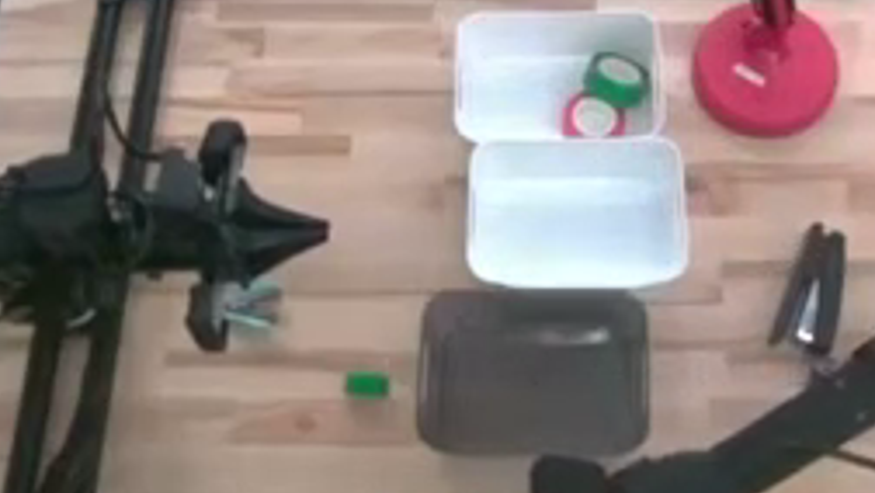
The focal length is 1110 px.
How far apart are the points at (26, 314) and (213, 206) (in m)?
0.20
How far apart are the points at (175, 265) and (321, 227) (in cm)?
11.6
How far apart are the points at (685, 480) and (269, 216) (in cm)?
38.8
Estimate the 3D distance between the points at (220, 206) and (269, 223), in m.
0.04
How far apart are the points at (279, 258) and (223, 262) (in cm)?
5.1
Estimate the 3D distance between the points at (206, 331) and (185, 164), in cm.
12.5
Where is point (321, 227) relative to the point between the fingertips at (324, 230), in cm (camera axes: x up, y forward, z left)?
0.3, -0.1, 0.3
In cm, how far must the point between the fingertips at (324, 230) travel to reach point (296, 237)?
2.4
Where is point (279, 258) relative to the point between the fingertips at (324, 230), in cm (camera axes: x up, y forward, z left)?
-2.2, -0.4, 3.6
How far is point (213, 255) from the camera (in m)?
0.85
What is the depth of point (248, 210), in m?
0.88
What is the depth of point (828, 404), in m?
0.69
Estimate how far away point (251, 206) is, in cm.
88.2
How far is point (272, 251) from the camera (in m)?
0.88
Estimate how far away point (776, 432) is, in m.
0.70
